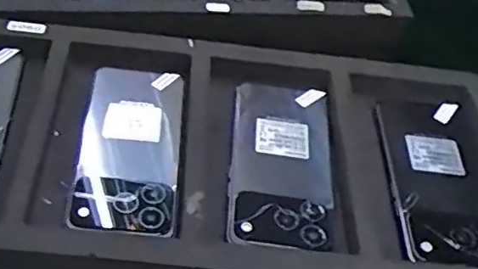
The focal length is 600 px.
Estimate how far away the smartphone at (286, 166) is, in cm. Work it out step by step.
Opposite edges: (283, 86), (279, 246)
Physical span parallel to the image plane ≈ 11.8 cm
Apparent span = √((283 − 279)² + (246 − 86)²) = 160 px
Distance = focal length × physical span / apparent span = 600 × 11.8 / 160 = 44.2 cm
